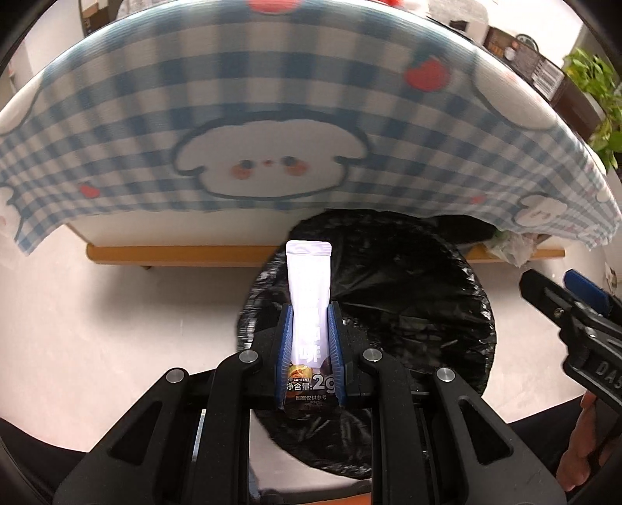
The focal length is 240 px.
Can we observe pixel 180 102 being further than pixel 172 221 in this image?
No

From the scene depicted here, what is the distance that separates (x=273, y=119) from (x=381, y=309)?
32.4cm

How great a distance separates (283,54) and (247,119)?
4.2 centimetres

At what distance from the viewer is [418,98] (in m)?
0.097

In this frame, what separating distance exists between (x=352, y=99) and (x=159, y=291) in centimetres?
50.9

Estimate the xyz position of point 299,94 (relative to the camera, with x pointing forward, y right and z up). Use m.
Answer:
(0.098, -0.005, 0.079)

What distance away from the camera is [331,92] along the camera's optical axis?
0.320 feet

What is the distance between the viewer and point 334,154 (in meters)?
0.139

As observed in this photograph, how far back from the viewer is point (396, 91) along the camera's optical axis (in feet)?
0.311

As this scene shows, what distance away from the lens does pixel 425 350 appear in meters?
0.299

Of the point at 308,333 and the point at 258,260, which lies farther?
the point at 258,260

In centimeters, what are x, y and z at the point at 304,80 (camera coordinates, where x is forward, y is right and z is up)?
(9.1, -0.2, 8.2)

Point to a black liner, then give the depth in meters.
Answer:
[408, 295], 0.317 meters

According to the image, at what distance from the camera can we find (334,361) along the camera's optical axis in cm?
8.5

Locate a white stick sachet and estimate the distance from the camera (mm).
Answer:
[309,272], 145 mm

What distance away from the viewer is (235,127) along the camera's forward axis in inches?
4.45

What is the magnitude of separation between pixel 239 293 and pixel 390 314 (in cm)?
29.2

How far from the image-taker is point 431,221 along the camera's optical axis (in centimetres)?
31.8

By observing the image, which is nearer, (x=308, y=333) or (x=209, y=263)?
(x=308, y=333)
